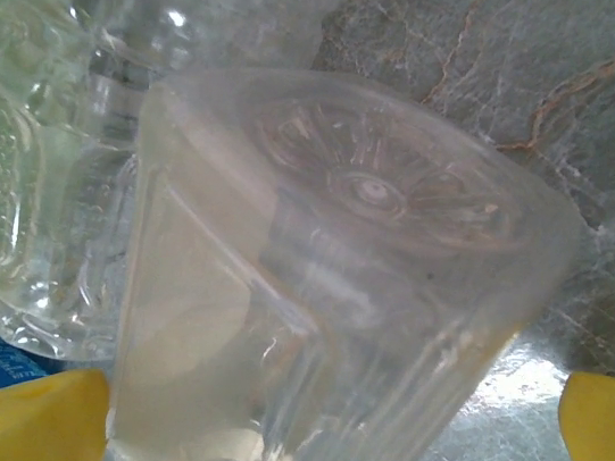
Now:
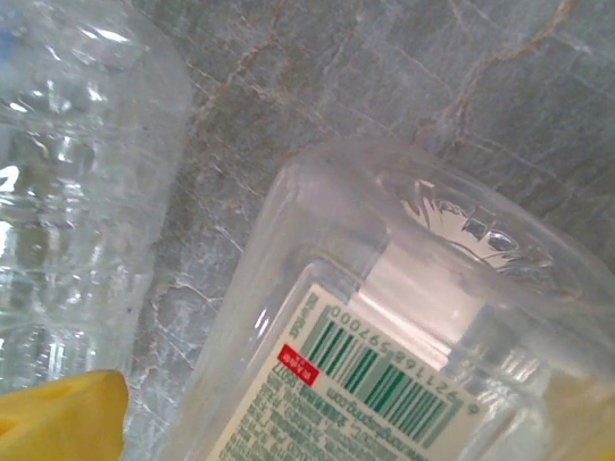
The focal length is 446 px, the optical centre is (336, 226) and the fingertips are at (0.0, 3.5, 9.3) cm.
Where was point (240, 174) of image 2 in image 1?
[412, 15]
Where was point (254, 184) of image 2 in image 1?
[429, 29]
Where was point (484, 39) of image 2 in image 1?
out of view
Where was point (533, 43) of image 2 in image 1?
out of view
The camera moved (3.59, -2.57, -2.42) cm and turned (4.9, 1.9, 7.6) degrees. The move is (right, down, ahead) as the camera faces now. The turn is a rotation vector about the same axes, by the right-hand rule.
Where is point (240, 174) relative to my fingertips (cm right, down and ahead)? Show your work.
In image 1: (412, 15)
Lens distortion: small
Corrected for the turn = (412, 15) rotated by (-4.9, -1.9, -7.6) degrees = (370, 54)
Parallax in x = 370 − 240 = 130 px
Pixels from centre = 370 − 336 = 34 px
Depth = (focal length × move right − pixels from centre × move ahead) ÷ parallax = (446 × 3.59 − 34 × (-2.42)) ÷ 130 = (1601.14 − (-82.28)) ÷ 130 = 1683.42 ÷ 130 = 12.9 cm
Right of the camera = (x − centre x) × depth ÷ focal length = (240 − 336) × 12.9 ÷ 446 = -2.8 cm
Down from the camera = (y − centre y) × depth ÷ focal length = (174 − 226) × 12.9 ÷ 446 = -1.5 cm
From the fingertips = (right, down, depth) − fingertips = (-2.8, -1.5, 12.9) − (0.0, 3.5, 9.3) = (-2.8, -5.0, 3.6) cm
Would closing now pinch that exact spot? no
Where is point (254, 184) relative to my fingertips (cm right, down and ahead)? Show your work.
In image 1: (429, 29)
Lens distortion: small
Corrected for the turn = (429, 29) rotated by (-4.9, -1.9, -7.6) degrees = (388, 65)
Parallax in x = 388 − 254 = 134 px
Pixels from centre = 388 − 336 = 52 px
Depth = (focal length × move right − pixels from centre × move ahead) ÷ parallax = (446 × 3.59 − 52 × (-2.42)) ÷ 134 = (1601.14 − (-125.84)) ÷ 134 = 1726.98 ÷ 134 = 12.9 cm
Right of the camera = (x − centre x) × depth ÷ focal length = (254 − 336) × 12.9 ÷ 446 = -2.4 cm
Down from the camera = (y − centre y) × depth ÷ focal length = (184 − 226) × 12.9 ÷ 446 = -1.2 cm
From the fingertips = (right, down, depth) − fingertips = (-2.4, -1.2, 12.9) − (0.0, 3.5, 9.3) = (-2.4, -4.7, 3.6) cm
Would closing now pinch that exact spot? no
